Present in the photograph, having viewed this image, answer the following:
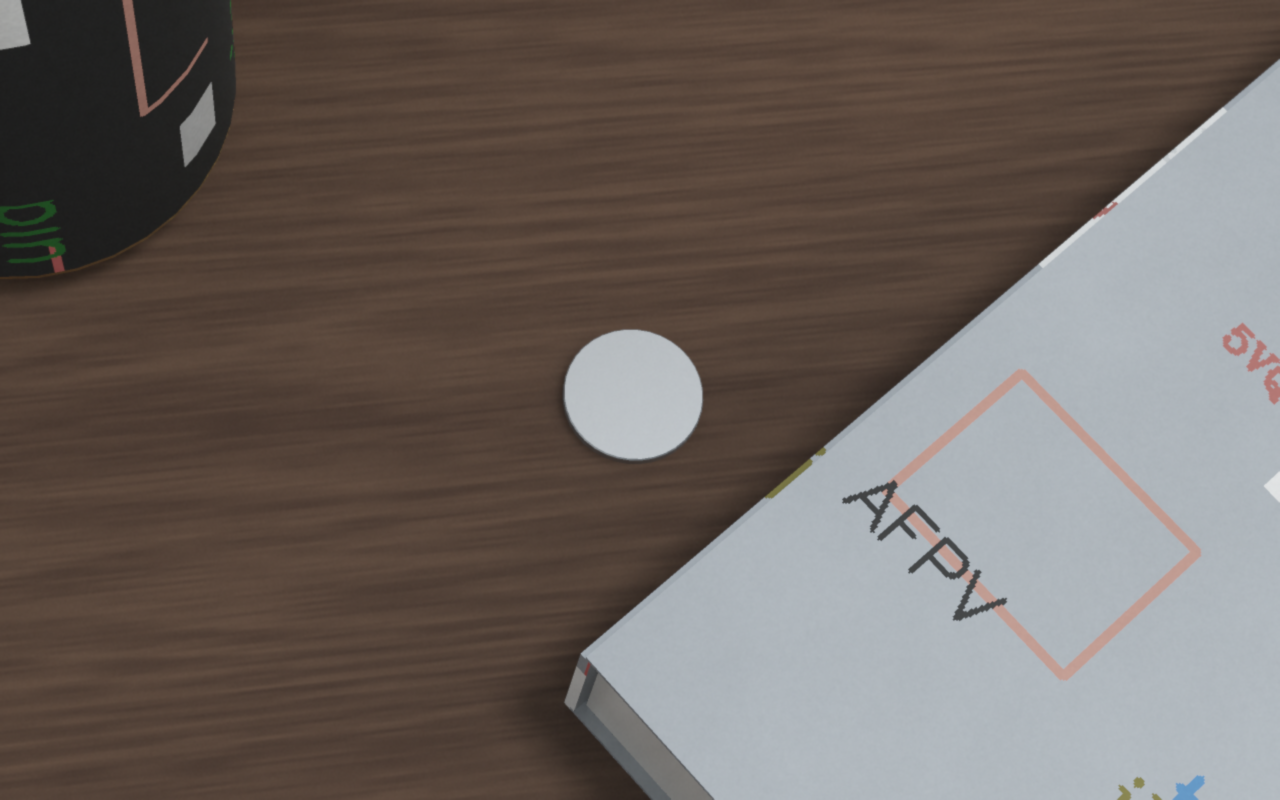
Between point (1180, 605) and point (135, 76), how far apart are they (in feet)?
0.532

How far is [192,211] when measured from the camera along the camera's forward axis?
397mm

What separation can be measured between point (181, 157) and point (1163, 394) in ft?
0.484

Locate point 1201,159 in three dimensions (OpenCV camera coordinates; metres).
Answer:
(0.085, -0.036, 0.388)

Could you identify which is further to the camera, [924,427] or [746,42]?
[746,42]

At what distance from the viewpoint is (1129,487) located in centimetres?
36.7

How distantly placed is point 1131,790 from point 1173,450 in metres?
0.051

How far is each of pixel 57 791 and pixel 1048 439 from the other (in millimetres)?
150

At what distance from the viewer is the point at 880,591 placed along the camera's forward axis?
357 mm

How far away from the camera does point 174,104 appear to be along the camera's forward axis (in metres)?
0.359

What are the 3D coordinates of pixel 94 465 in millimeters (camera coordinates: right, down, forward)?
(-81, 10, 381)

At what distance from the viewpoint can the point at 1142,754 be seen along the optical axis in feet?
1.159

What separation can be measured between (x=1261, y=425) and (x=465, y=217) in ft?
0.412

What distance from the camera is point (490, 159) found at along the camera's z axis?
40.6cm

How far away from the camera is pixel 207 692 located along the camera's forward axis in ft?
1.215

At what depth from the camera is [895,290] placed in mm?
406

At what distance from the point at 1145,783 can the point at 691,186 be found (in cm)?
12.0

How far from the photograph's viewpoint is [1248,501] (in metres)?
0.368

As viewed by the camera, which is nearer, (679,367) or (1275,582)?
(1275,582)

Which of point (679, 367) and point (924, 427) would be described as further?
point (679, 367)

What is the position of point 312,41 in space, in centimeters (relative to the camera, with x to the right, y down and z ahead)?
(-5.2, -5.7, 41.0)
